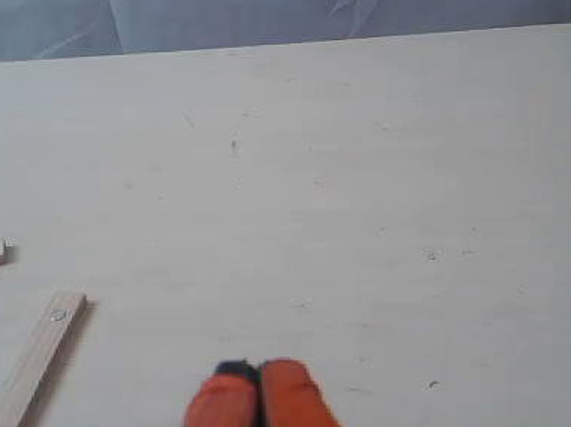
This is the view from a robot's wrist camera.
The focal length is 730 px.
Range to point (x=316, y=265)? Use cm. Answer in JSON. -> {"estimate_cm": 41.4}
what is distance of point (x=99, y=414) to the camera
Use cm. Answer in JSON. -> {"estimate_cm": 34.1}
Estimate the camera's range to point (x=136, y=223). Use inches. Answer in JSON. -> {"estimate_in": 18.2}
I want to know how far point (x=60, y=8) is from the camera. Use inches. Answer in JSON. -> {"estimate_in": 31.3}
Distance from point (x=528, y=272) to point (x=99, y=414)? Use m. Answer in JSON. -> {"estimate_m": 0.229}
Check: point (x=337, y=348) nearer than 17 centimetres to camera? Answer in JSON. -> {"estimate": false}
